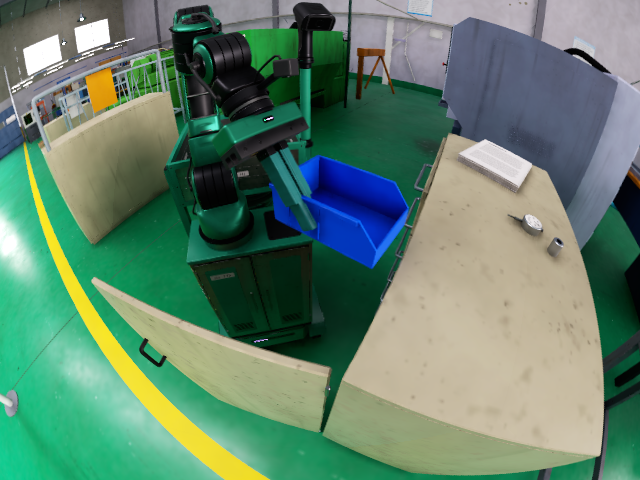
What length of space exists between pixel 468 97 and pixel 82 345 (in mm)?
3192

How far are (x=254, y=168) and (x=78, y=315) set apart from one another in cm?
180.8

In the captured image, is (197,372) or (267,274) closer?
(197,372)

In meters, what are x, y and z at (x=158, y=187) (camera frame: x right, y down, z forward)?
(-1.644, -0.534, 2.312)

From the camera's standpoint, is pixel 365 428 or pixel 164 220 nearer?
pixel 365 428

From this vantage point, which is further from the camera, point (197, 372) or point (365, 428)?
point (197, 372)

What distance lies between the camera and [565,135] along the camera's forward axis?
1217 mm

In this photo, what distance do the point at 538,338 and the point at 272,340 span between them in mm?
1138

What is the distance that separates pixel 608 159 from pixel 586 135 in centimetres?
33.6

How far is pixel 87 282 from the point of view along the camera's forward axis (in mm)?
1526

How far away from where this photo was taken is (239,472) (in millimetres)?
824

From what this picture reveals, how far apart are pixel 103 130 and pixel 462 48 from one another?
282.6cm

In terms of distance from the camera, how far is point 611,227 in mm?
2232

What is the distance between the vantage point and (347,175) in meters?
0.441

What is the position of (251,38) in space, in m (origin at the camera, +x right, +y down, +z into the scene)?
(-0.708, -2.082, 2.117)

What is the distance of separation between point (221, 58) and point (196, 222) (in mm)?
686

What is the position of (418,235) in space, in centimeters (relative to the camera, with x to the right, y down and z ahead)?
(18.1, -0.8, 46.4)

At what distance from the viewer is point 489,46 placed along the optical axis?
1.190 metres

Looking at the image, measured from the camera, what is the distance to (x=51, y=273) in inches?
60.67

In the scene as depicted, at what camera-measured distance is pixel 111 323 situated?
4.310 feet

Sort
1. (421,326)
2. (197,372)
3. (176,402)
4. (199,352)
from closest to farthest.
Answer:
1. (421,326)
2. (199,352)
3. (197,372)
4. (176,402)

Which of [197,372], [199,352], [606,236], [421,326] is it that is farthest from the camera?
[606,236]

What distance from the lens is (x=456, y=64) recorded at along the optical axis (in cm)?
140.5
